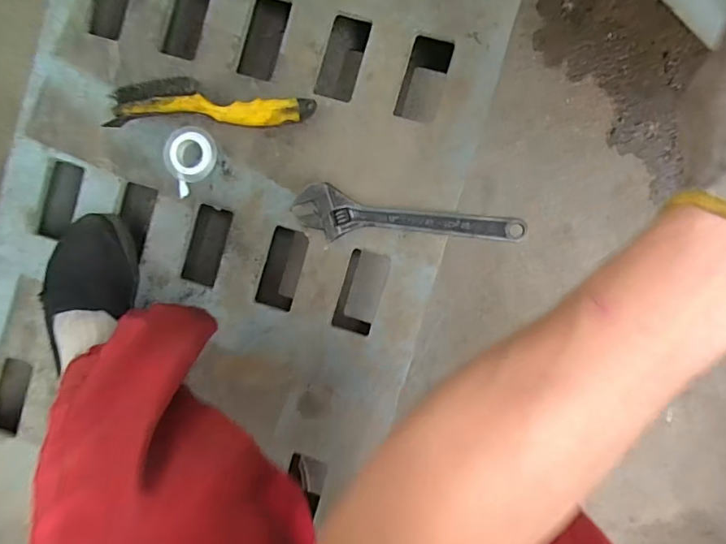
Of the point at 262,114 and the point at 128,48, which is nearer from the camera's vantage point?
the point at 262,114

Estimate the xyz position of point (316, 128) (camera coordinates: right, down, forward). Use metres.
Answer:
(-0.059, -0.186, 0.629)

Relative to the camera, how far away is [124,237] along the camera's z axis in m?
0.652

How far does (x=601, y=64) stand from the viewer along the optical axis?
0.943m

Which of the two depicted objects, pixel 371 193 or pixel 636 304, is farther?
pixel 371 193

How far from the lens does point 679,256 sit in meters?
0.210

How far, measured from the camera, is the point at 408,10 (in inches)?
23.98

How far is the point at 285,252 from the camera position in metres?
0.731

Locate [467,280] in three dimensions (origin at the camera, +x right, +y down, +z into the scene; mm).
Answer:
(224, 18, 1031)

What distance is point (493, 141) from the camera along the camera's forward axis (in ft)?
3.134

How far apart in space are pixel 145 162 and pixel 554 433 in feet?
2.034

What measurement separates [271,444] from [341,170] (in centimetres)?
37.9

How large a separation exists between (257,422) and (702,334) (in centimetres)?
57.2

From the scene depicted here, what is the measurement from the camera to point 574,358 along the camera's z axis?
219 mm

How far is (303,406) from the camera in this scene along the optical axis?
63.5cm

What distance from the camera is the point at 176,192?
65.0 centimetres

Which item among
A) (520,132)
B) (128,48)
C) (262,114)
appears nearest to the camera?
(262,114)

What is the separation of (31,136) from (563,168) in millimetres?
904

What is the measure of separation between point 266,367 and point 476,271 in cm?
54.6

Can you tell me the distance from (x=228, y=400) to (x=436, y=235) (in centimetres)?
35.9

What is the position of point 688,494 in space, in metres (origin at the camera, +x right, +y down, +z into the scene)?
(0.722, 0.495, 1.043)

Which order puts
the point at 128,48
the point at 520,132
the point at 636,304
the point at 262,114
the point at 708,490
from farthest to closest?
the point at 708,490
the point at 520,132
the point at 128,48
the point at 262,114
the point at 636,304
